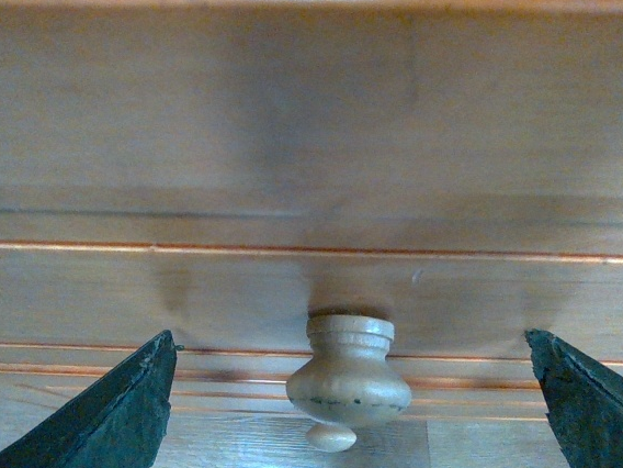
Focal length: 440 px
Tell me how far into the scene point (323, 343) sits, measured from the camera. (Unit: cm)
9.0 centimetres
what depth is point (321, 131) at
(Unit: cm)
4.9 centimetres
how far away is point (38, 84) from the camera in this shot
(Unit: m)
0.045 metres
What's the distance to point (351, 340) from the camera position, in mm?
88 millimetres
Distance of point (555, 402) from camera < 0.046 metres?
no
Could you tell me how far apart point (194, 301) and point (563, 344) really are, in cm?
7.6 centimetres
